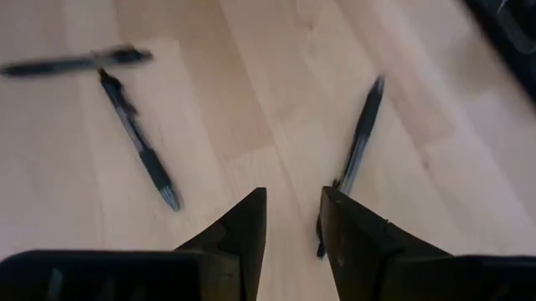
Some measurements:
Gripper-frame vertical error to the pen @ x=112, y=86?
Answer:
Move 31 millimetres up.
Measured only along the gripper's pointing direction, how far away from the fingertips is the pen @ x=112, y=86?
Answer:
136 millimetres ahead.
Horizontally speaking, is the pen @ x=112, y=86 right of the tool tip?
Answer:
no
